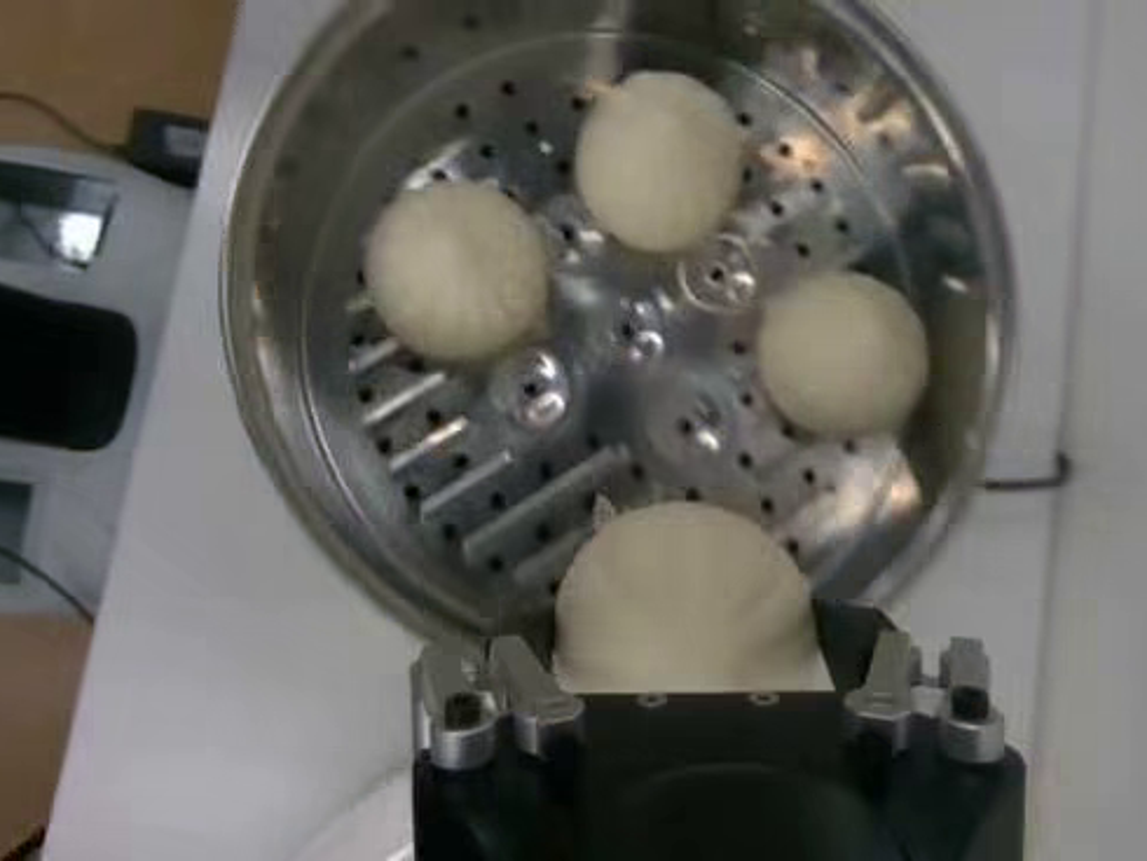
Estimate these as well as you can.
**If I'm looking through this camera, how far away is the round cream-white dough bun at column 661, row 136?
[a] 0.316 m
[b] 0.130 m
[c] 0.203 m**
a

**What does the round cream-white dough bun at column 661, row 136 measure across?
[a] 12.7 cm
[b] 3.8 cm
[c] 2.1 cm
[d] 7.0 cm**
d

